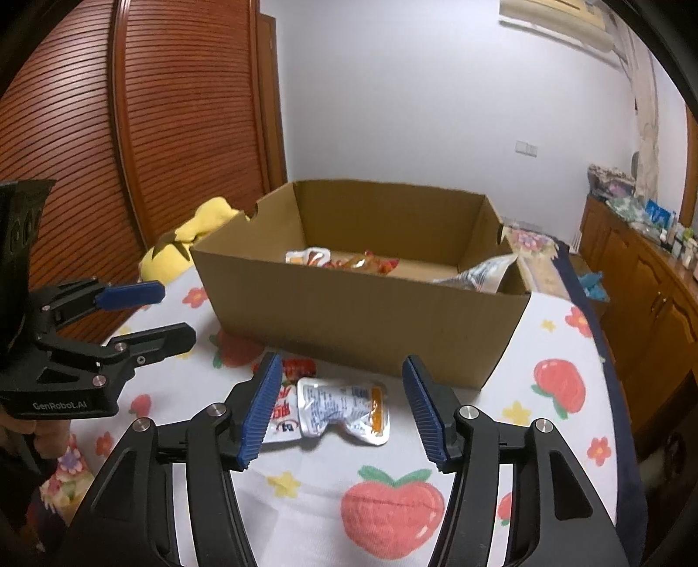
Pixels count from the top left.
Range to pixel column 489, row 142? It's about 148.9 cm away.
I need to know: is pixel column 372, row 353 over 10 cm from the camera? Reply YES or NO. YES.
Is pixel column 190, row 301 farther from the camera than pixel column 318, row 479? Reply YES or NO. YES.
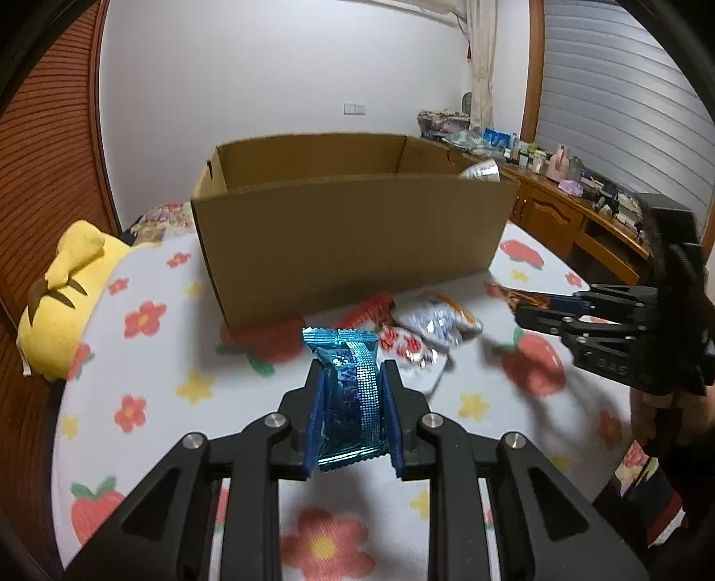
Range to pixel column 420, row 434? It's about 7.4 cm away.
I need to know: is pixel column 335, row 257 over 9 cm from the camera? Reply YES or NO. YES.
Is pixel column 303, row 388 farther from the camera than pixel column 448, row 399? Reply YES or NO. NO.
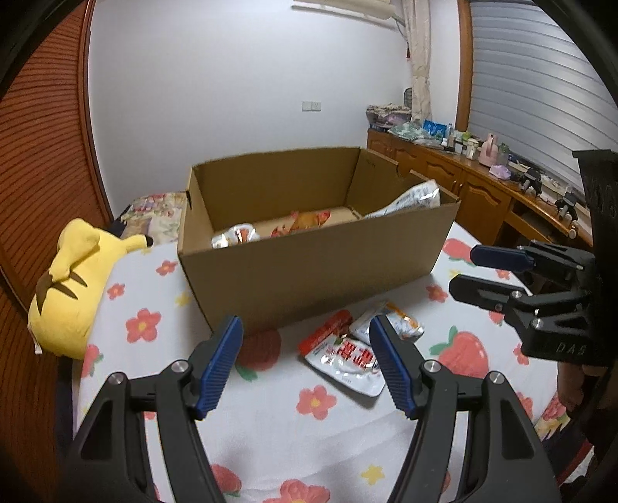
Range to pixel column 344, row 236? It's about 19.6 cm away.
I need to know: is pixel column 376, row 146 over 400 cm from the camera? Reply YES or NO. NO.
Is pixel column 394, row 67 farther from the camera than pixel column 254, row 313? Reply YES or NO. YES.
